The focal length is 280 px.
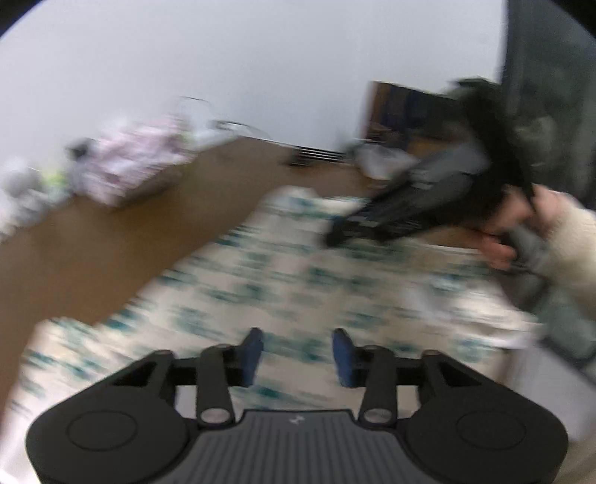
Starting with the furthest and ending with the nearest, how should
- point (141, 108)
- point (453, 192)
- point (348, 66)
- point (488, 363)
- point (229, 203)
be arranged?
1. point (348, 66)
2. point (141, 108)
3. point (229, 203)
4. point (488, 363)
5. point (453, 192)

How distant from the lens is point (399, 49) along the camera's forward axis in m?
0.86

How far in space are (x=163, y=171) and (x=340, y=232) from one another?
0.34 m

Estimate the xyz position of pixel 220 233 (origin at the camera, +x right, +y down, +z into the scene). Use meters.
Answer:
(-0.098, -0.046, 0.338)

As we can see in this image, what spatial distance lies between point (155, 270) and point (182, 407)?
17.0cm

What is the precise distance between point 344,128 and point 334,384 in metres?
1.19

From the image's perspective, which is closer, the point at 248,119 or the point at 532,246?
the point at 532,246

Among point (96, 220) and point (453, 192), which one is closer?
point (453, 192)

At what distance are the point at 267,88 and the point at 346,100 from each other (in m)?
0.47

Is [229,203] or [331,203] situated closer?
[331,203]

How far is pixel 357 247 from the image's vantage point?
308 millimetres

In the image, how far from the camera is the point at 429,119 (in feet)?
2.36

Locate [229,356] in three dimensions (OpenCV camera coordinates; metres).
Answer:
(-0.027, 0.034, 0.103)

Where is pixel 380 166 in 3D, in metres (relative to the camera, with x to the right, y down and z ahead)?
(0.185, -0.234, 0.571)

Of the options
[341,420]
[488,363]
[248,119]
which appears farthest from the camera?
[248,119]

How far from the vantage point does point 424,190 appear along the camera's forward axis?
0.19 m

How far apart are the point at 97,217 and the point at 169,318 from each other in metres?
0.29

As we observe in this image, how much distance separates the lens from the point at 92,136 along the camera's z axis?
0.44 meters

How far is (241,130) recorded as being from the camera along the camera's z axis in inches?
26.53

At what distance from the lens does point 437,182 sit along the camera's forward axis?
186 millimetres

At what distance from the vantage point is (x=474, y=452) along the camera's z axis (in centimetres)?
4.2

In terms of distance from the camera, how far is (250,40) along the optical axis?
0.58m

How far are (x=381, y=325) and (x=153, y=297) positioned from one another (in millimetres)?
215
